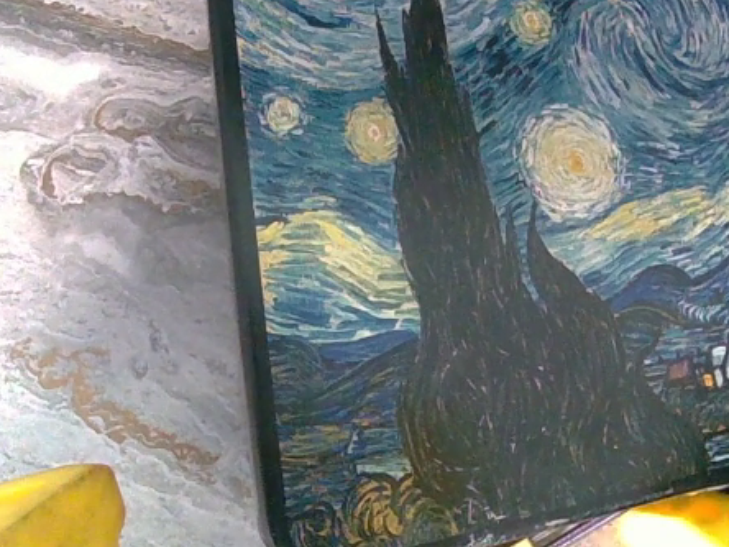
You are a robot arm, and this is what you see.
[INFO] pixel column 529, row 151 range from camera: 16.2 cm
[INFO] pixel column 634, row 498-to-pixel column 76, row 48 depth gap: 6.7 cm
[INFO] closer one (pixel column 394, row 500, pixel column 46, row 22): pixel column 394, row 500
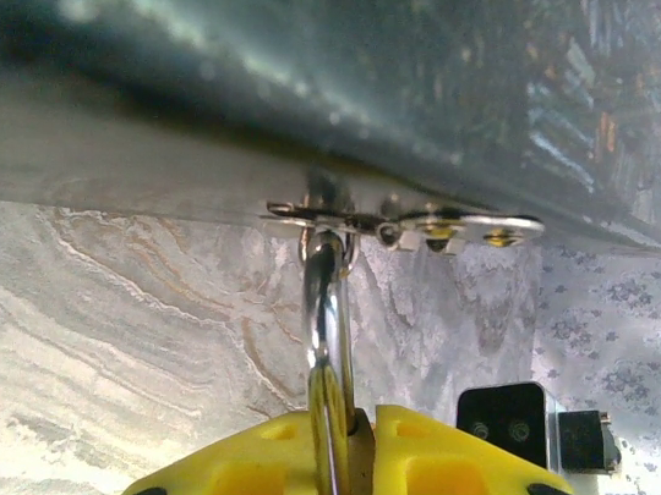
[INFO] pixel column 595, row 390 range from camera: 59.4 cm
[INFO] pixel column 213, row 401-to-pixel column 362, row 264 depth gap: 7.4 cm
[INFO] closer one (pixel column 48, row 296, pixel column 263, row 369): pixel column 48, row 296
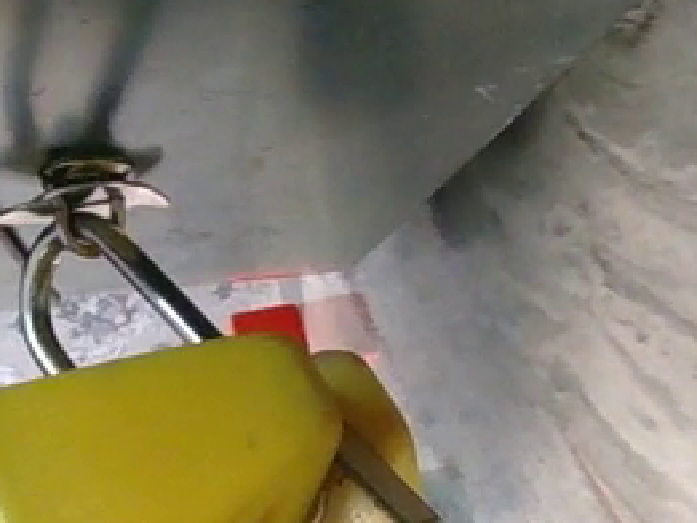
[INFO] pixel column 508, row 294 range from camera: 19.1 cm
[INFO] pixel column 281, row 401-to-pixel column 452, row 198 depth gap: 10.9 cm
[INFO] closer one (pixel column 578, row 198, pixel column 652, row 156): pixel column 652, row 156
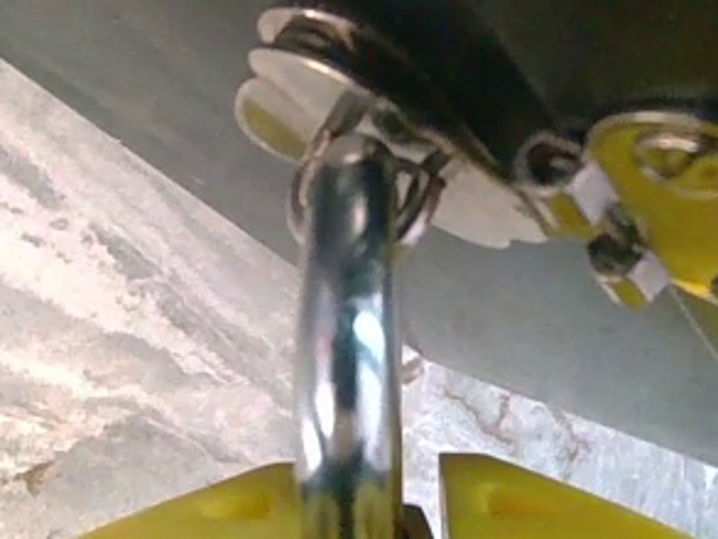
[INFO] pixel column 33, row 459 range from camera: 13.7 cm
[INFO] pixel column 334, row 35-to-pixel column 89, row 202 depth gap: 6.5 cm
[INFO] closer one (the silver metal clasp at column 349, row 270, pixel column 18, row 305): the silver metal clasp at column 349, row 270
